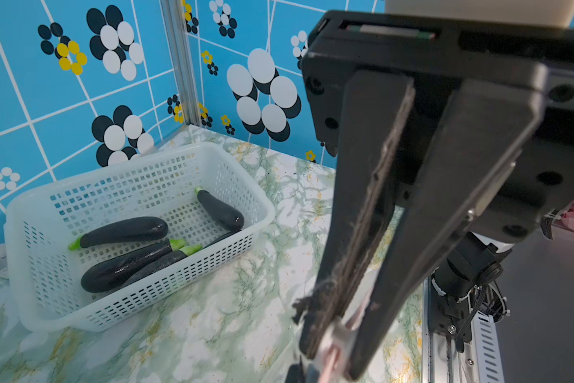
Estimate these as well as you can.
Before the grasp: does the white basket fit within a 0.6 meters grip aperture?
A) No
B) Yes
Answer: B
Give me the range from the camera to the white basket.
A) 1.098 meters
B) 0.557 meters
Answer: B
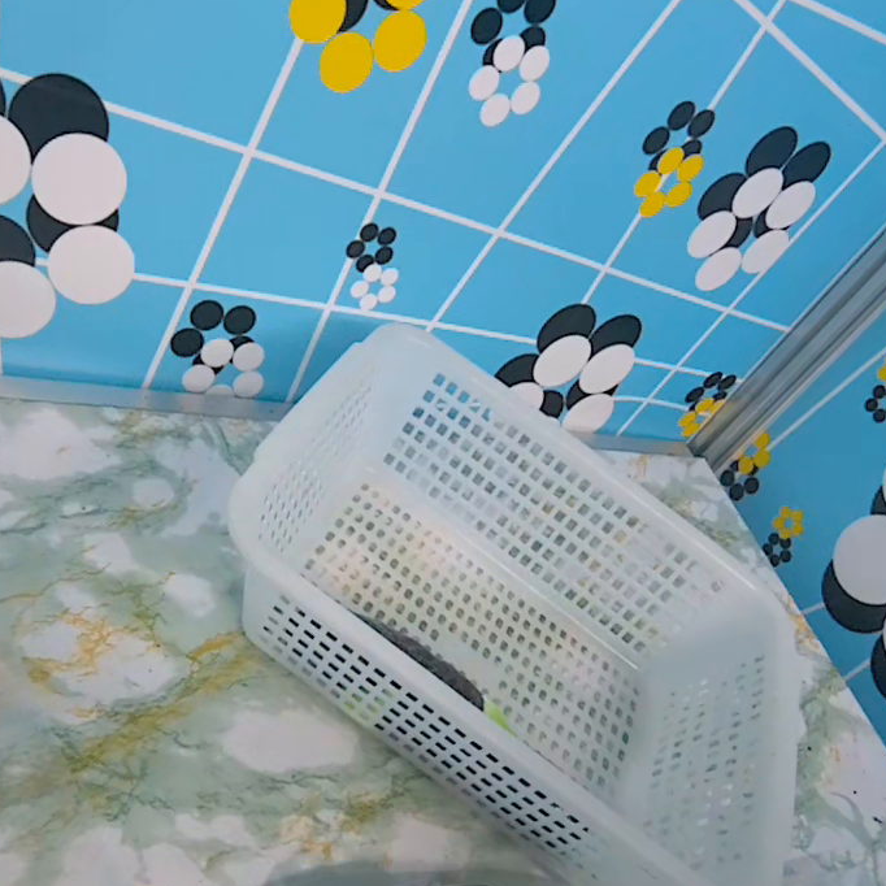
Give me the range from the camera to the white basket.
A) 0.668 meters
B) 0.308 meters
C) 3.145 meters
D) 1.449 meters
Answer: A
